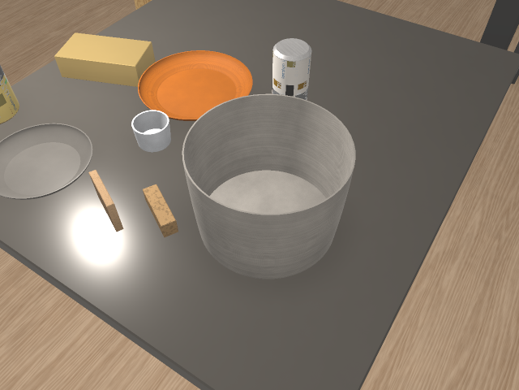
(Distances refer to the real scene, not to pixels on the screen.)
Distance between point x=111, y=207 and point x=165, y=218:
7cm
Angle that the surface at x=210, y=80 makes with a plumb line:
90°
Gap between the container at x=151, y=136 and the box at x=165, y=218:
9cm
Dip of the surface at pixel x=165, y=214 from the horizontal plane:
0°
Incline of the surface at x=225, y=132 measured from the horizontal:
88°
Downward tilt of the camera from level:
49°
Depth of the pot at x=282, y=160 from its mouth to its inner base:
13cm
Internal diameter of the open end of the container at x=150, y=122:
5cm
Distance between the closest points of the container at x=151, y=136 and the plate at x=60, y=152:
6cm
